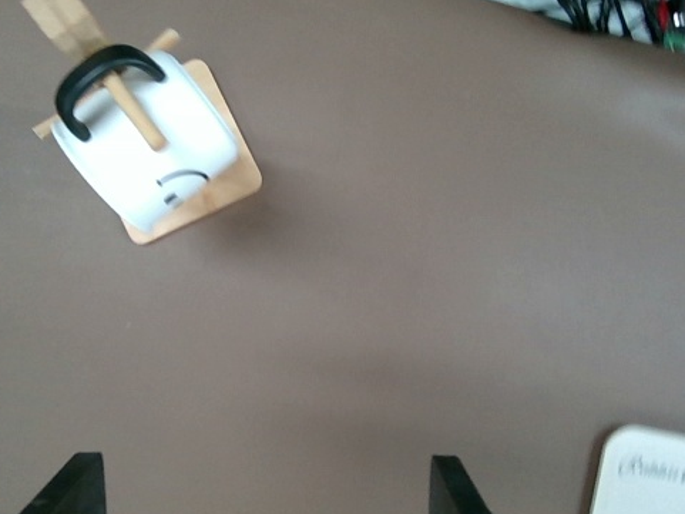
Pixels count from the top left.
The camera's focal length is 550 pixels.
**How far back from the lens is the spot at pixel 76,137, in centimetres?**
That's 32.4 centimetres.

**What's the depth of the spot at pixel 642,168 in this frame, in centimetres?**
The spot at pixel 642,168 sits about 68.6 centimetres away.

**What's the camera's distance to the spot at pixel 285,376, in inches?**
24.5 inches from the camera.

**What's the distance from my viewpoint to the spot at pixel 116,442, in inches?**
Roughly 23.4 inches.

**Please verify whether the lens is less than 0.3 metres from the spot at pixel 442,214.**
No.

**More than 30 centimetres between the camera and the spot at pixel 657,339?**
Yes.

